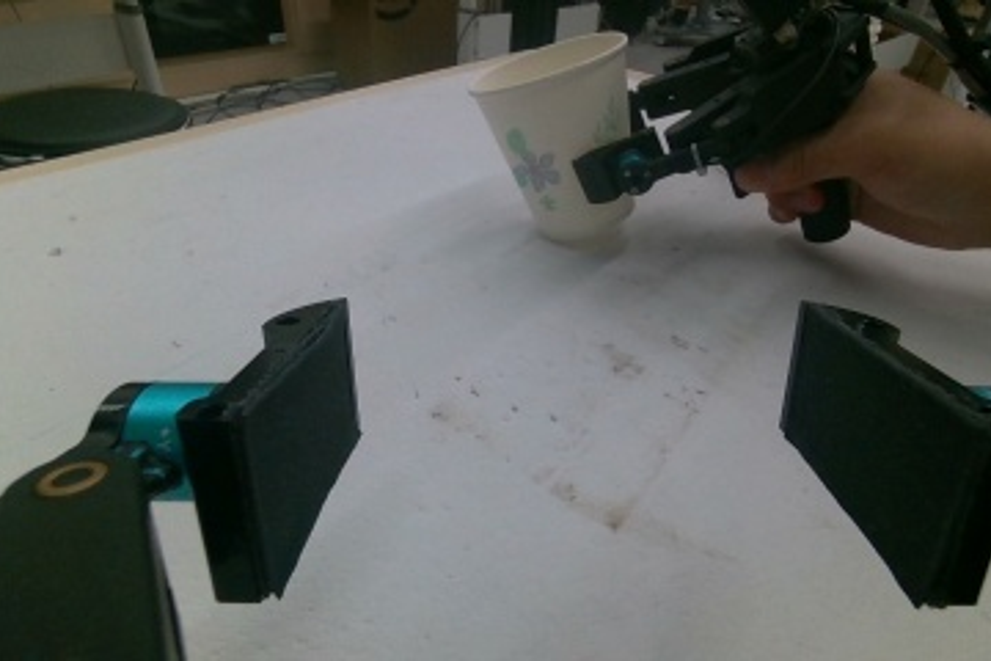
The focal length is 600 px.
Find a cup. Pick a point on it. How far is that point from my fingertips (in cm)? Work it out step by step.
Where the fingertips would meet: at (568, 369), depth ≈ 11.4 cm
Cup: at (551, 95), depth ≈ 26.3 cm
Ahead = object depth - fingertip depth = 26.3 - 11.4 = 14.9 cm
Right of the fingertips ≈ 0.5 cm
Down from the fingertips ≈ -11.1 cm
Straight-line distance = sqrt(ahead^2 + right^2 + down^2) = sqrt(14.9^2 + 0.5^2 + (-11.1)^2) = 18.6 cm
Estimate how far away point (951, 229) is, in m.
0.27
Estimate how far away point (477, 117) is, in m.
0.47
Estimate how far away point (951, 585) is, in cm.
7.0
